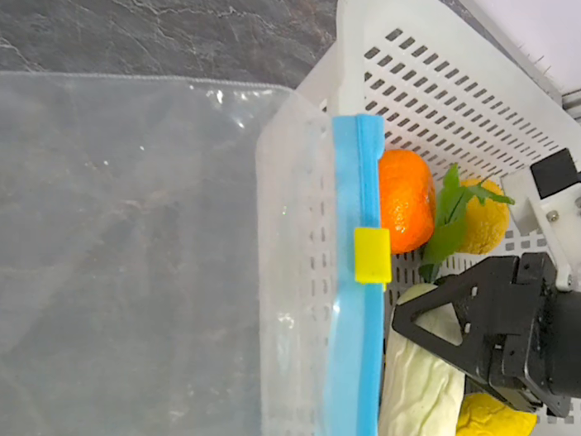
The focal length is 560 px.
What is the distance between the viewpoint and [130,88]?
282mm

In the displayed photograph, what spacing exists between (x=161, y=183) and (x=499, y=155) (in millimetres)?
240

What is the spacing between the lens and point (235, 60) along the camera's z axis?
0.329 meters

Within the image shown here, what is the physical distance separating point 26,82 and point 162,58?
0.067 metres

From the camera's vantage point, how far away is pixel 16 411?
219 mm

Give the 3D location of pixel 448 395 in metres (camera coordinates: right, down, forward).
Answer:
(0.097, 0.101, 0.320)

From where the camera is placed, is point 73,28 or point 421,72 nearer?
point 73,28

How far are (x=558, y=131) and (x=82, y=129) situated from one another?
30.6cm

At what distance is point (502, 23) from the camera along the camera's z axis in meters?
0.628

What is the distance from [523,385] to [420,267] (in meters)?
0.125

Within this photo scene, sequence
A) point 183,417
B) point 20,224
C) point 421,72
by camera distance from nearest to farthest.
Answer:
point 20,224 < point 183,417 < point 421,72

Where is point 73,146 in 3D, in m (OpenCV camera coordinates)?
(-0.088, -0.025, 0.257)

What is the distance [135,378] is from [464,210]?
226 millimetres

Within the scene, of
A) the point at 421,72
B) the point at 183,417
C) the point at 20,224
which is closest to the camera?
the point at 20,224

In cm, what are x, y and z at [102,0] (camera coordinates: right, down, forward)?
(-8.0, -8.7, 28.3)

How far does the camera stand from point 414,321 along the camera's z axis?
34.2cm

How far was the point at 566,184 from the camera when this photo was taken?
1.073 ft

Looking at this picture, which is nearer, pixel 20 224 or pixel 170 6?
pixel 20 224

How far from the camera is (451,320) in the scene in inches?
13.52

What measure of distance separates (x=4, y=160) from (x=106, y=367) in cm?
8.5

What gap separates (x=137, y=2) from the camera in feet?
0.966

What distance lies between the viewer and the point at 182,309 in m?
0.274

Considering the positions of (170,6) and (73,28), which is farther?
(170,6)
